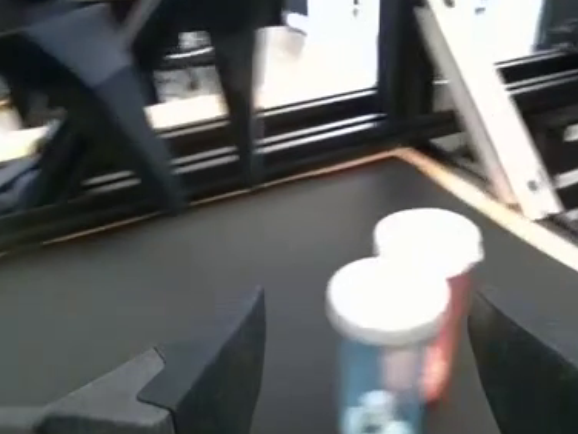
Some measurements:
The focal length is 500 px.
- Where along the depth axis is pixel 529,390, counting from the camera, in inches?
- Pixel 529,390 has a depth from the camera of 3.0 inches.
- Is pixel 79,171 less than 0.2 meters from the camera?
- no
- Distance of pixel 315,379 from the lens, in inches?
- In camera coordinates, pixel 315,379 has a depth of 6.9 inches.
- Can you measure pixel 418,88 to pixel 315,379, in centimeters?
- Pixel 315,379 lies at a distance from pixel 418,88 of about 21.4 centimeters.
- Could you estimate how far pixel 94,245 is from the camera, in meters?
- Along the camera's viewing axis, pixel 94,245 is 0.258 meters out.
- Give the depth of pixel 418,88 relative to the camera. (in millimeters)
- Pixel 418,88 lies at roughly 318 millimeters from the camera.
